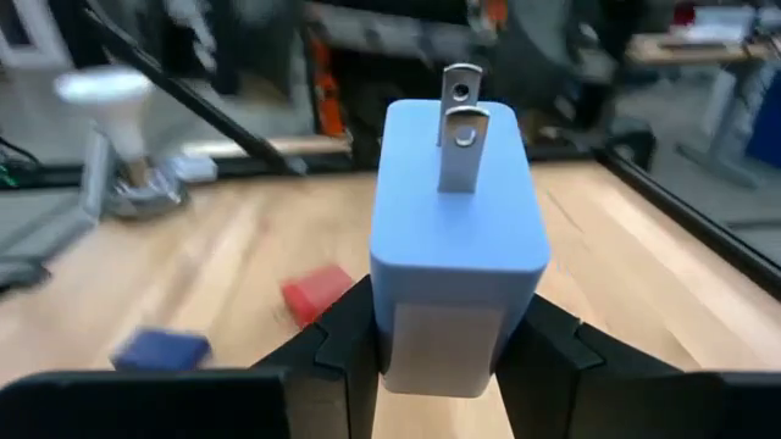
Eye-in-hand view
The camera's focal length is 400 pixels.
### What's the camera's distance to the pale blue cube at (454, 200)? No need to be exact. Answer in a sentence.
Seen from the camera, the pale blue cube at (454, 200) lies at a depth of 3in.

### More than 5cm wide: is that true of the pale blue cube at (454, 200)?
No.

